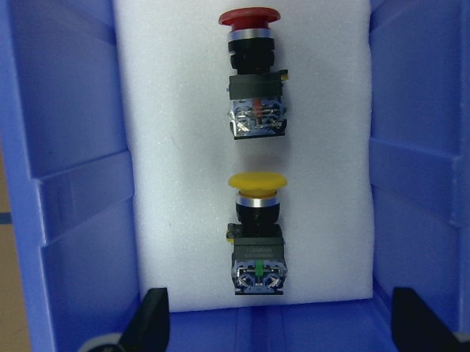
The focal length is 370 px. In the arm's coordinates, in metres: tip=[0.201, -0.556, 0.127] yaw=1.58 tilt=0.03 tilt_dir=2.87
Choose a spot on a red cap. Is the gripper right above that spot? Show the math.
Red cap: at (255, 17)
Spot straight below the gripper: (274, 244)
Offset right in the image ~ -0.010 m
Offset up in the image ~ 0.139 m
Image right, in the arm's axes = (cos(yaw), sin(yaw)) = (cos(1.58), sin(1.58)) = (-0.009, 1.000)
Image up, in the arm's axes = (-sin(yaw), cos(yaw)) = (-1.000, -0.009)
Move = offset right * image right + offset up * image up = -0.010 * (-0.009, 1.000) + 0.139 * (-1.000, -0.009) = (-0.139, -0.011) m
Goal = tip + move = (0.201, -0.556) + (-0.139, -0.011) = (0.062, -0.567) m
Length of the move = sqrt((-0.139)**2 + (-0.011)**2) = 0.139 m
Lined up (within 0.02 m)? 0.139 >= 0.02, so no
